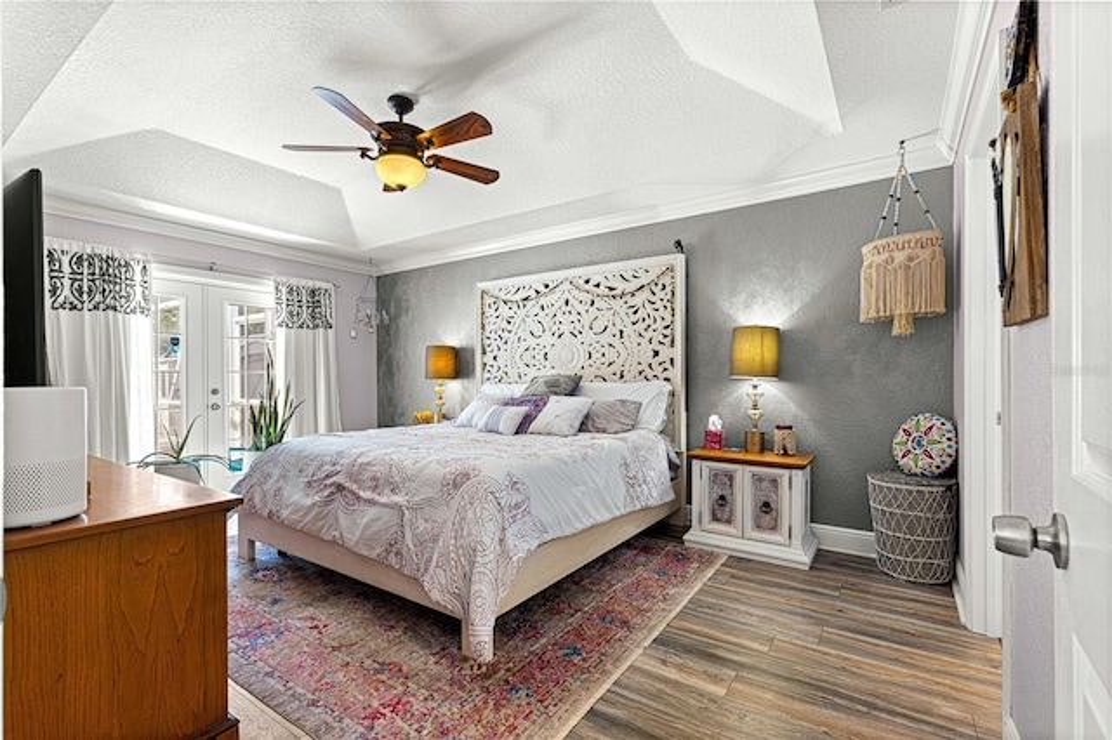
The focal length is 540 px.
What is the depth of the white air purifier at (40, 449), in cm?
104.3
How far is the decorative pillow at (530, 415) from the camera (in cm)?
386.1
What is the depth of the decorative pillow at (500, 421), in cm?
378.3
